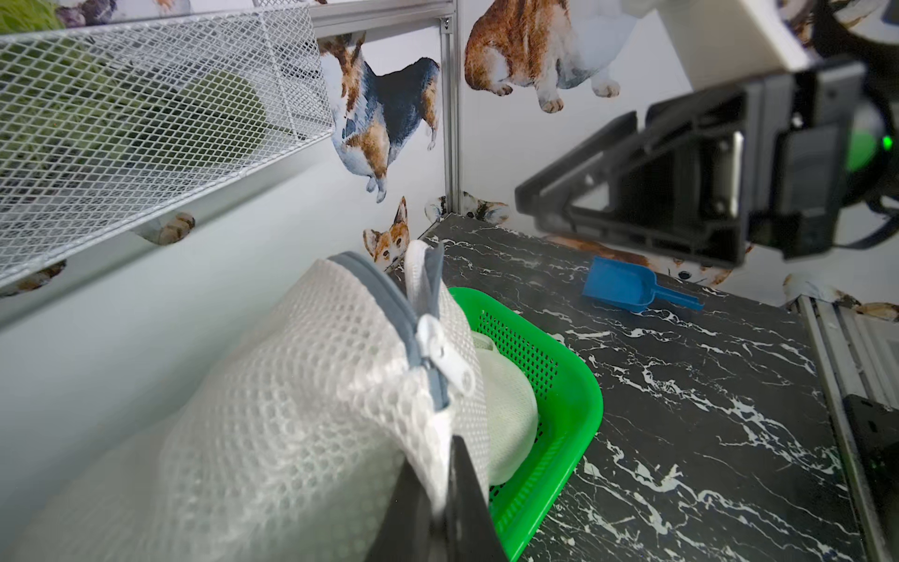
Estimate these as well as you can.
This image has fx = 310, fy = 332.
Input: What's the distance between the gripper's fingertips and the green tray at (578, 404)? Roughly is fine.
Output: roughly 0.34 meters
